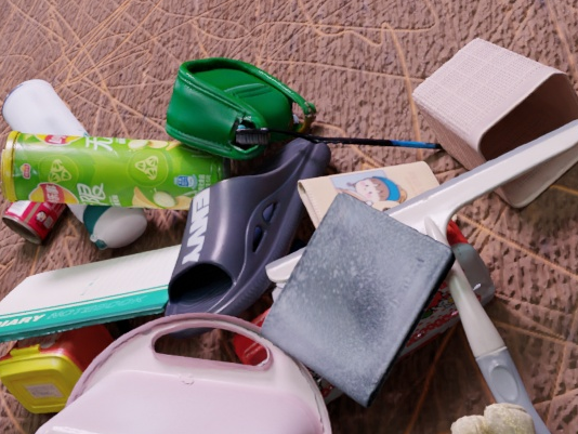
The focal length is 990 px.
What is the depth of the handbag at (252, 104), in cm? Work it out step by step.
Opposite edges: (167, 108), (315, 108)
Real size parallel to the image plane: about 14.5 cm
Size in pixels = 315 - 167 = 148 px
Depth = focal length * real size / size in pixels = 990 * 14.5 / 148 = 97.0 cm
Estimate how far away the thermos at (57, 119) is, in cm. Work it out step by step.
Opposite edges: (16, 86), (131, 244)
Real size parallel to the image plane: about 21.1 cm
Size in pixels = sqrt((131 - 16)^2 + (244 - 86)^2) = 195 px
Depth = focal length * real size / size in pixels = 990 * 21.1 / 195 = 107.1 cm
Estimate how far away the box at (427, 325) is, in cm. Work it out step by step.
Opposite edges: (240, 361), (476, 249)
Real size parallel to the image plane: about 19.7 cm
Size in pixels = sqrt((476 - 240)^2 + (361 - 249)^2) = 261 px
Depth = focal length * real size / size in pixels = 990 * 19.7 / 261 = 74.7 cm
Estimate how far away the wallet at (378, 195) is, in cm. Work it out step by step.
Opposite edges: (303, 204), (433, 173)
Real size parallel to the image plane: about 11.3 cm
Size in pixels = sqrt((433 - 303)^2 + (204 - 173)^2) = 134 px
Depth = focal length * real size / size in pixels = 990 * 11.3 / 134 = 83.5 cm
